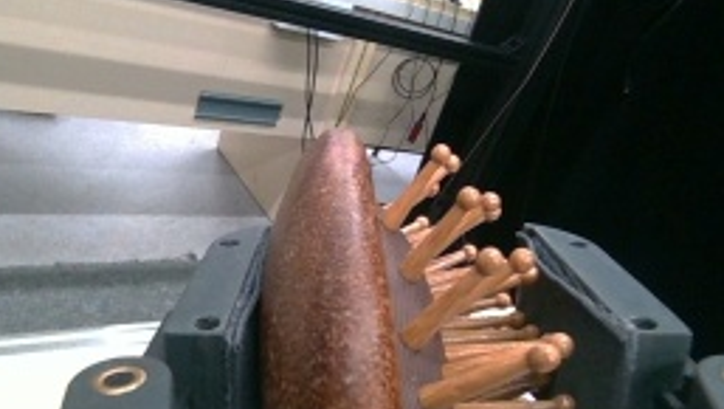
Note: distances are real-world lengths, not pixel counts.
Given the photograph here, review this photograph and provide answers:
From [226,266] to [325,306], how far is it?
0.075 feet

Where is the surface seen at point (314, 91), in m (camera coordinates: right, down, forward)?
(-0.118, -0.270, 1.490)

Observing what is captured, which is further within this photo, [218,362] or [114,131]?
[114,131]

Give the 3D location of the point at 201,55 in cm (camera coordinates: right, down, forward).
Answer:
(-34.3, -31.6, 130.5)

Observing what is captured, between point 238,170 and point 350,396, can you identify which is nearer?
point 350,396

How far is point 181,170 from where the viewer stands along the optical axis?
6.066 feet

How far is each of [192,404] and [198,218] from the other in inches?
64.29

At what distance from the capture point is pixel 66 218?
144.4 cm

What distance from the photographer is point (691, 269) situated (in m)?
1.253

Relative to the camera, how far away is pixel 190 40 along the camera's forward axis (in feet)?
4.180

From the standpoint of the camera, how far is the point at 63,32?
114.4 cm

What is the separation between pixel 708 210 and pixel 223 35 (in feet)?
3.430

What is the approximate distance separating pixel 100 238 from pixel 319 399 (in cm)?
149.5

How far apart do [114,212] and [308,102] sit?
1.873ft

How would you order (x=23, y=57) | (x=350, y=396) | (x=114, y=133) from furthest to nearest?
(x=114, y=133)
(x=23, y=57)
(x=350, y=396)

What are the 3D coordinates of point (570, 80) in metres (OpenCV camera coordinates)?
(0.453, -0.269, 1.369)

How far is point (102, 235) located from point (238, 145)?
1.954 feet

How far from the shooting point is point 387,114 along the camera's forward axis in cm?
164.5

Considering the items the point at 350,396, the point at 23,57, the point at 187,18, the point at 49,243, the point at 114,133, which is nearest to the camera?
the point at 350,396

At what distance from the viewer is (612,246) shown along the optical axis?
1.384 metres

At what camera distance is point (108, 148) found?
71.06 inches

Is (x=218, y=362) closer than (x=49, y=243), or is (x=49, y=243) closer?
(x=218, y=362)

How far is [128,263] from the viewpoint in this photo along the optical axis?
1385mm
